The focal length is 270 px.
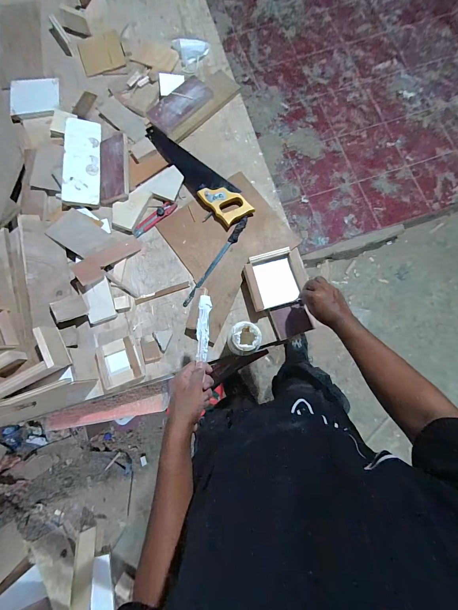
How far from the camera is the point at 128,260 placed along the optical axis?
2.487 ft

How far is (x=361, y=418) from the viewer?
1333mm

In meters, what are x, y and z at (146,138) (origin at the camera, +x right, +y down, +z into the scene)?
(-0.252, -0.511, 0.820)

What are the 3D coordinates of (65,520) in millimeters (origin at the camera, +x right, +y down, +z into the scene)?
(-735, 970, 1201)

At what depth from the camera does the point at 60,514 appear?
1210mm

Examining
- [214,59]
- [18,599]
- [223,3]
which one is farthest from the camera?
[223,3]

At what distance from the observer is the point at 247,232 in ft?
2.542

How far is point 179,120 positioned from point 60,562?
1799 millimetres

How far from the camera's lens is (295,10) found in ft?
5.386

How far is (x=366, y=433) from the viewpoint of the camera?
4.323ft

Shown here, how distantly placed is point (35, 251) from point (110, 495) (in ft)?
3.786

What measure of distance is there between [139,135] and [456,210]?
5.339 feet

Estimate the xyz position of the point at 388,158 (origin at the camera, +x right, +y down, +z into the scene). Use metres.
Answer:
(0.871, -0.800, 1.459)

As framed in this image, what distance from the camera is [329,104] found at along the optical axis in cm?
152.0

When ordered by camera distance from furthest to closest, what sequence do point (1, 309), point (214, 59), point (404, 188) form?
point (404, 188) → point (214, 59) → point (1, 309)

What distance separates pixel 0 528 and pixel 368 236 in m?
2.181

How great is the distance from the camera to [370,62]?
1538 millimetres

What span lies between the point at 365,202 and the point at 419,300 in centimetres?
59.8

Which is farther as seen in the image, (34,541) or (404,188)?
(404,188)

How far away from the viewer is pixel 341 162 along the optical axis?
57.23 inches

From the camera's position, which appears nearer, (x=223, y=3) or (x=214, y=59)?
(x=214, y=59)

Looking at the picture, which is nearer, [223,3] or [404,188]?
[404,188]

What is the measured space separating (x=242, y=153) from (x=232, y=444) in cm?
81.0
